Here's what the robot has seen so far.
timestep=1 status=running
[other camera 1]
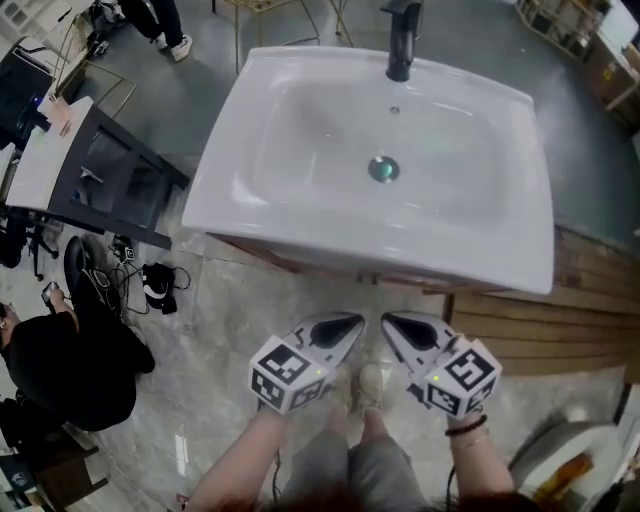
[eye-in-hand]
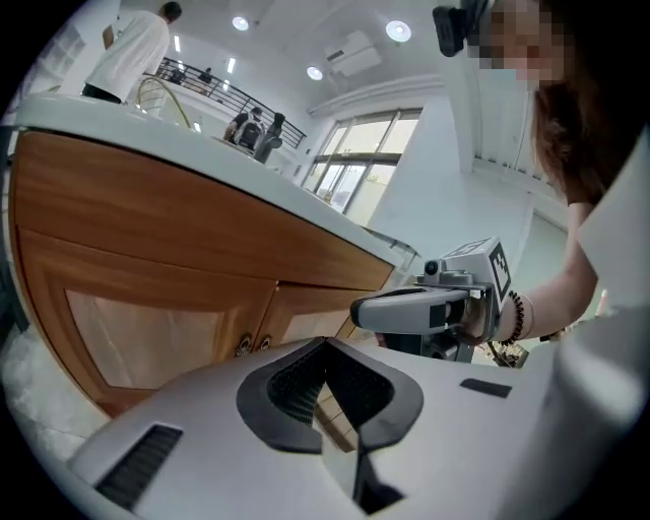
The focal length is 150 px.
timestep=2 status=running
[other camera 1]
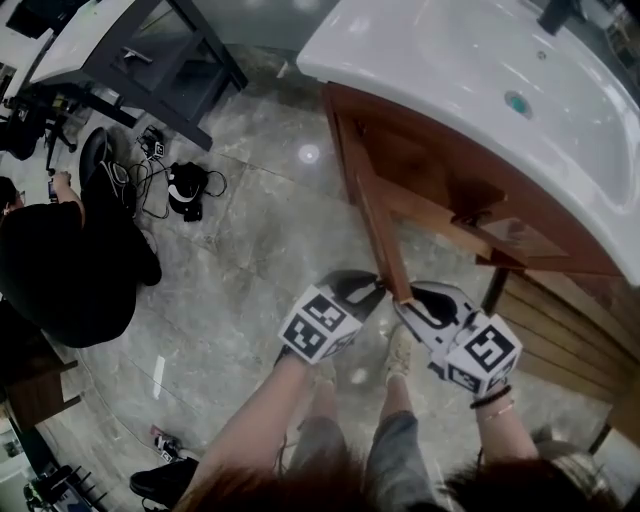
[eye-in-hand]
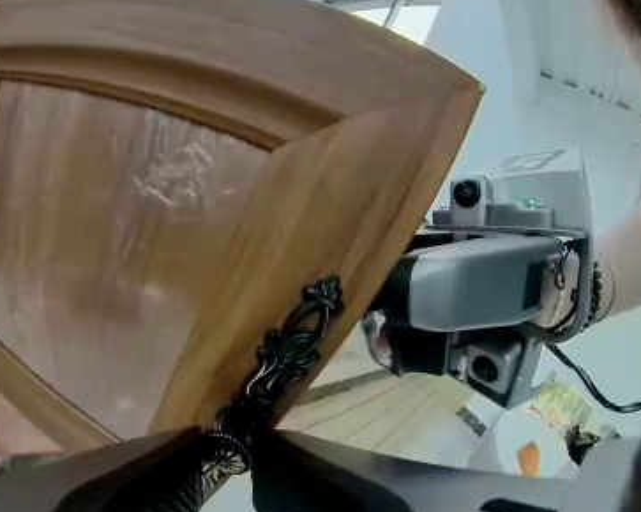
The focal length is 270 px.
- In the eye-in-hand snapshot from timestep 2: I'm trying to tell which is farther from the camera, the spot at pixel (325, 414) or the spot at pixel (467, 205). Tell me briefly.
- Looks like the spot at pixel (325, 414).
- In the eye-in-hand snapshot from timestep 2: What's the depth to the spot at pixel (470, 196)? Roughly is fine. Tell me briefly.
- Estimated at 18 cm.
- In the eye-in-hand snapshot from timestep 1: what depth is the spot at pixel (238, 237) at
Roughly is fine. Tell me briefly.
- Depth: 12 cm.
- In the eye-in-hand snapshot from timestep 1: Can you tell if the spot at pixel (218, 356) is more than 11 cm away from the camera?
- Yep
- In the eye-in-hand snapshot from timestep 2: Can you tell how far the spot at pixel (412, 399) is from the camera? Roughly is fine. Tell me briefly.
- Estimated at 139 cm.
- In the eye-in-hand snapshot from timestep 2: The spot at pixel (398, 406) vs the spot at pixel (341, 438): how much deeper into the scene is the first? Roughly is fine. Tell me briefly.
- 46 cm behind.
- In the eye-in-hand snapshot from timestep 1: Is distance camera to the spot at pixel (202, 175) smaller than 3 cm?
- Nope
